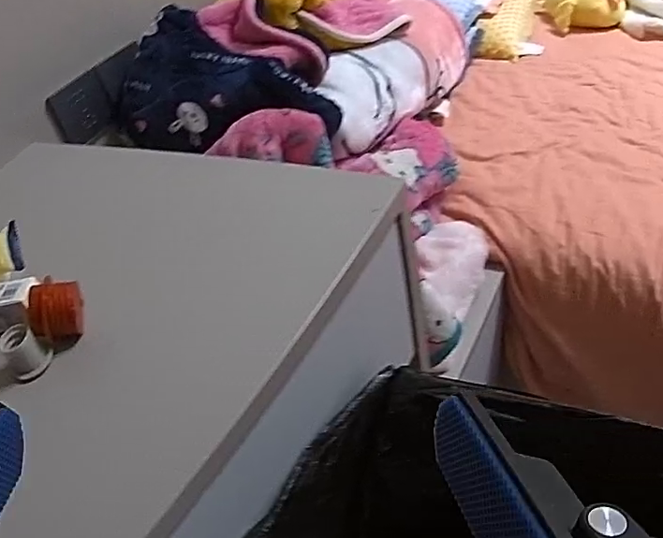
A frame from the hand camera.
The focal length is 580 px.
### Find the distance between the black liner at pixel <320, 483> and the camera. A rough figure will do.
~36 centimetres

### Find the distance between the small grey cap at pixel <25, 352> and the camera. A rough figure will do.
~32 centimetres

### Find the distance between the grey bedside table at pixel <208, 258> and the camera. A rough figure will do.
~38 centimetres

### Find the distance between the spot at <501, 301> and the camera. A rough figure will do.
~77 centimetres

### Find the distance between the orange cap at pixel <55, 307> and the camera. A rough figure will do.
~33 centimetres

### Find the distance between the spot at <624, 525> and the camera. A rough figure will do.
~8 centimetres

